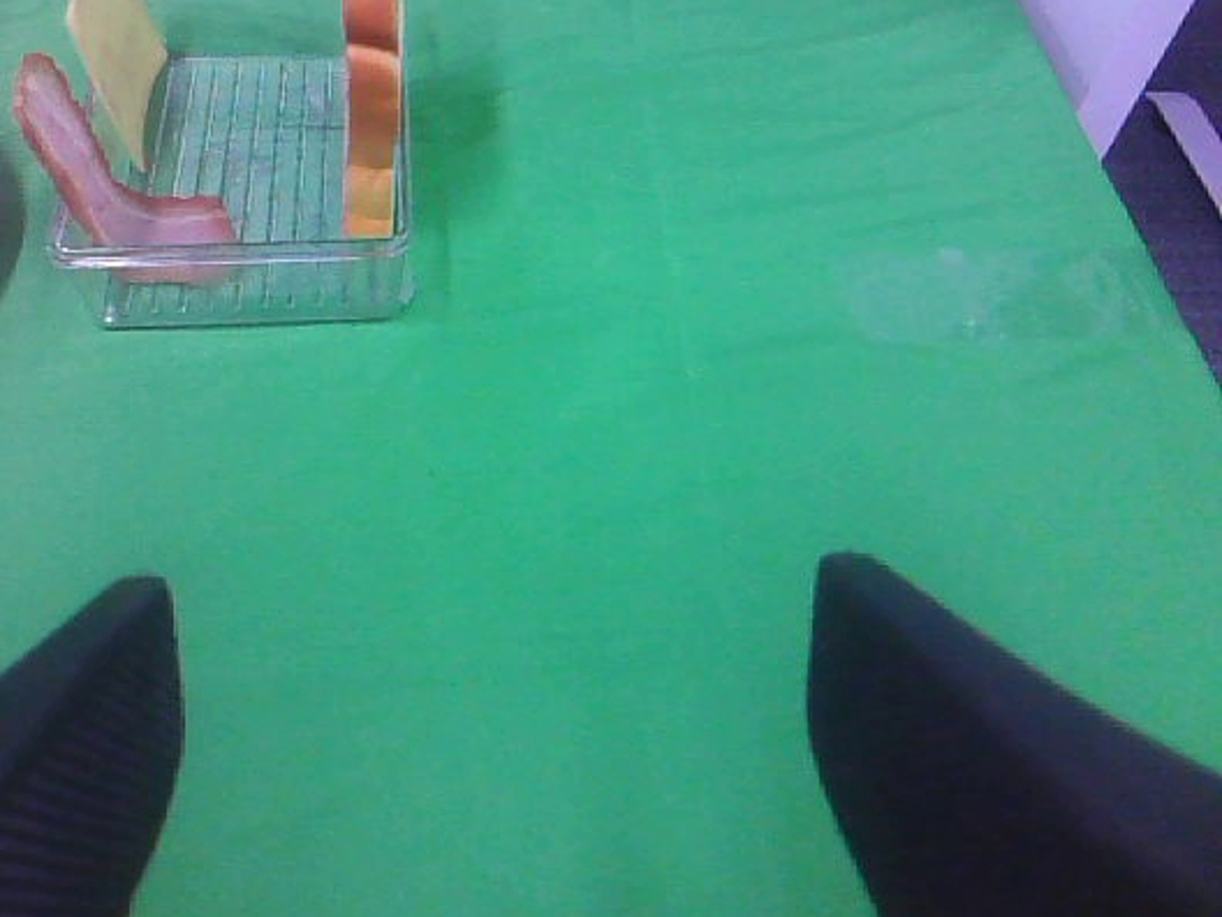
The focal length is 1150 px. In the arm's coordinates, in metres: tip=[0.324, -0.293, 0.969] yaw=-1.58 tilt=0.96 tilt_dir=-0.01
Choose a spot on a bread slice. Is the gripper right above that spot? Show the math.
Bread slice: pixel (371, 40)
Spot straight below the gripper: below the picture
Gap right in the picture ~ -0.034 m
Gap up in the picture ~ 0.281 m
Picture right, in the arm's axes = (cos(yaw), sin(yaw)) = (cos(-1.58), sin(-1.58)) = (-0.009, -1.000)
Picture up, in the arm's axes = (-sin(yaw), cos(yaw)) = (1.000, -0.009)
Move = gap right * picture right + gap up * picture up = -0.034 * (-0.009, -1.000) + 0.281 * (1.000, -0.009) = (0.281, 0.031) m
Goal = tip + move = (0.324, -0.293) + (0.281, 0.031) = (0.605, -0.262) m
Distance to move = sqrt(0.281**2 + 0.031**2) = 0.283 m
Lined up (within 0.02 m)? 0.283 >= 0.02, so no
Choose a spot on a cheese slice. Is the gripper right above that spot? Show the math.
Cheese slice: pixel (116, 33)
Spot straight below the gripper: below the picture
Gap right in the picture ~ -0.150 m
Gap up in the picture ~ 0.356 m
Picture right, in the arm's axes = (cos(yaw), sin(yaw)) = (cos(-1.58), sin(-1.58)) = (-0.009, -1.000)
Picture up, in the arm's axes = (-sin(yaw), cos(yaw)) = (1.000, -0.009)
Move = gap right * picture right + gap up * picture up = -0.150 * (-0.009, -1.000) + 0.356 * (1.000, -0.009) = (0.357, 0.147) m
Goal = tip + move = (0.324, -0.293) + (0.357, 0.147) = (0.681, -0.146) m
Distance to move = sqrt(0.357**2 + 0.147**2) = 0.386 m
Lined up (within 0.02 m)? 0.386 >= 0.02, so no
